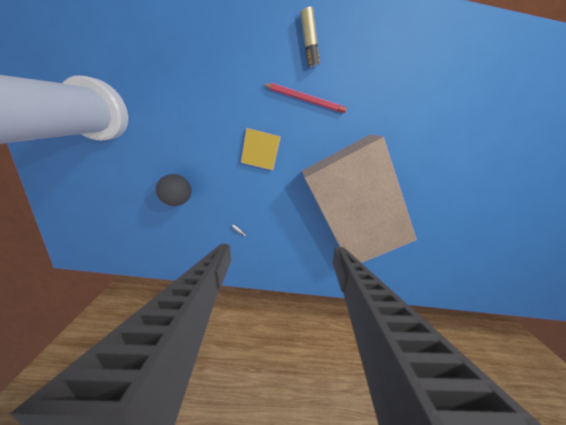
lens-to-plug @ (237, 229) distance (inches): 16.9
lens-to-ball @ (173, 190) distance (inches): 13.6
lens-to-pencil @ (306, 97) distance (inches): 13.0
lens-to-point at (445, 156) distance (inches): 15.0
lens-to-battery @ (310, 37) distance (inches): 11.5
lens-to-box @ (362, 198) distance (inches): 14.1
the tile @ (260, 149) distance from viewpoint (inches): 14.3
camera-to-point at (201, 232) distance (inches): 17.3
